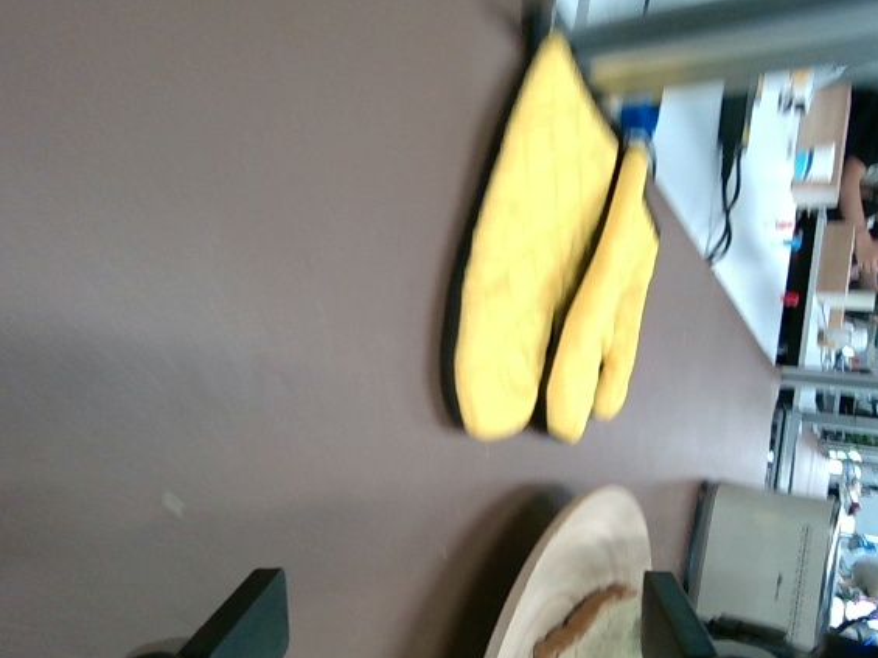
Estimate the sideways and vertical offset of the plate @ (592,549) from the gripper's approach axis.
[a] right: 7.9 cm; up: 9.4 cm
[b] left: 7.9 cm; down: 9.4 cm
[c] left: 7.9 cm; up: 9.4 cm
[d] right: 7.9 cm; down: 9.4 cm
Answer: d
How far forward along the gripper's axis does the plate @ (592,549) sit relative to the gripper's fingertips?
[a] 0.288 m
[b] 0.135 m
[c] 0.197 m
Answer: a
